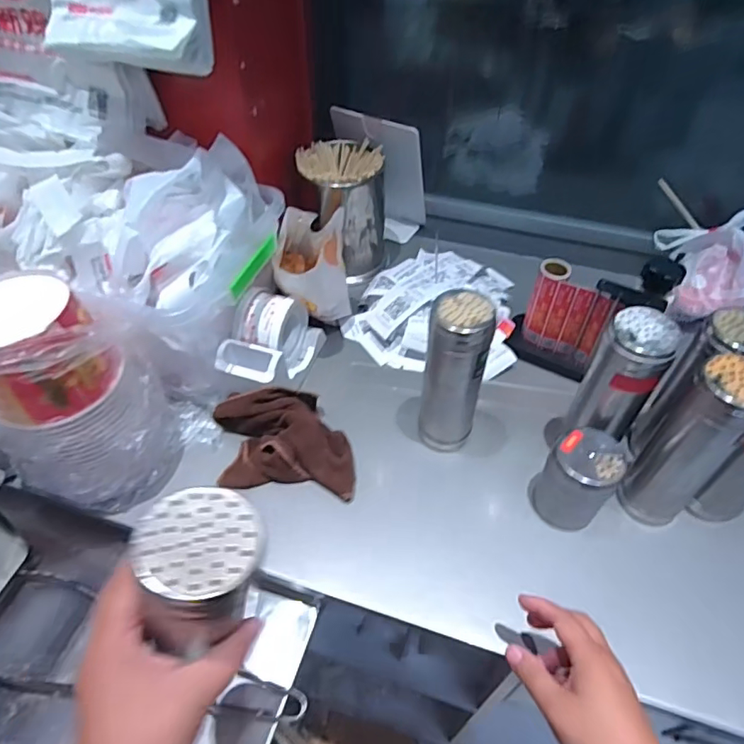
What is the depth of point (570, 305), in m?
0.655
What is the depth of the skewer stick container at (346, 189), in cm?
80.2
